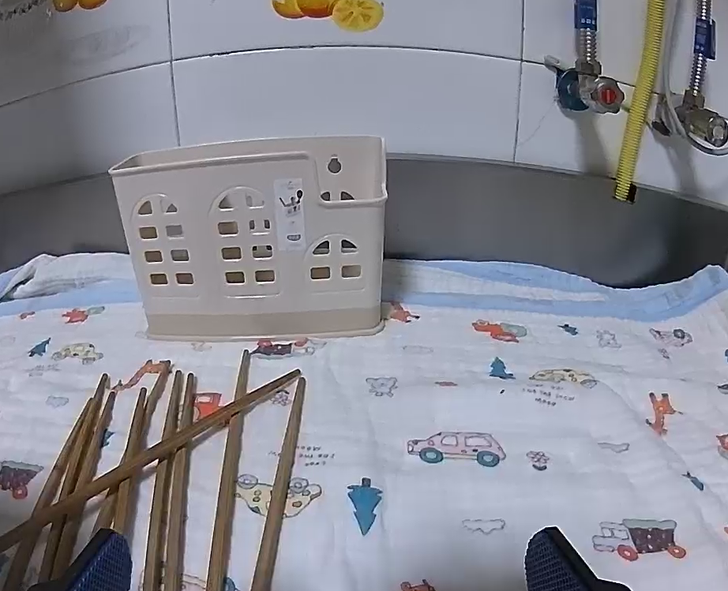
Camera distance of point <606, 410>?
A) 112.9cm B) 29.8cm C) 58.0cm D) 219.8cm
B
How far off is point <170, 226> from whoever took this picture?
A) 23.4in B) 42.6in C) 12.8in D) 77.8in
C
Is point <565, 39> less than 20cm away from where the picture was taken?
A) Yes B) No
B
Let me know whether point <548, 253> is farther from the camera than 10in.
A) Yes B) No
A
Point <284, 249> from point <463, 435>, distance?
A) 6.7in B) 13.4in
A
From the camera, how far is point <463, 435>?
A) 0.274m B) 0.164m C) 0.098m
A
